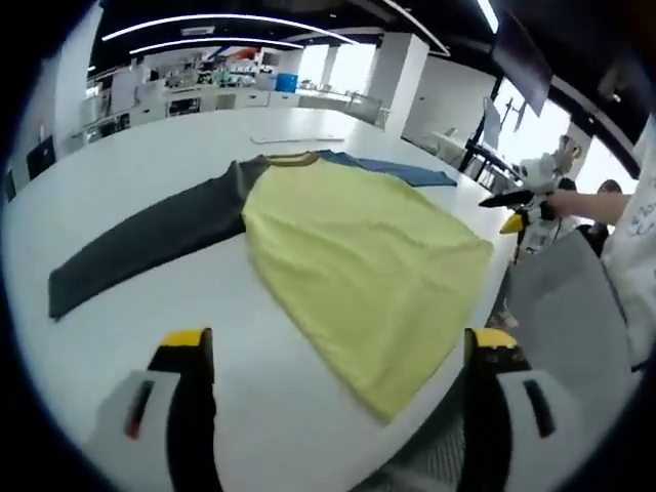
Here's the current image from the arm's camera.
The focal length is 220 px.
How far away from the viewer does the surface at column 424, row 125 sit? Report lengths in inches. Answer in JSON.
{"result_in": 173.2}
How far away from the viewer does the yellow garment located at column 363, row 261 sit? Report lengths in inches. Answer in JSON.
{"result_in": 9.7}
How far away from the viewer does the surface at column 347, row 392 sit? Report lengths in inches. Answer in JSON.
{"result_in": 5.4}
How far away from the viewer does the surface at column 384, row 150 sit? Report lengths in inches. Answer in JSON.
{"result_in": 26.4}
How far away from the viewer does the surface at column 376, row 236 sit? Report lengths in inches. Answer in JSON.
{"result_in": 11.3}
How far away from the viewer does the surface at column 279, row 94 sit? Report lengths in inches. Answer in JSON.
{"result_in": 80.5}
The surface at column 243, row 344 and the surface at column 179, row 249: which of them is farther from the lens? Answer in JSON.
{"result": "surface at column 179, row 249"}
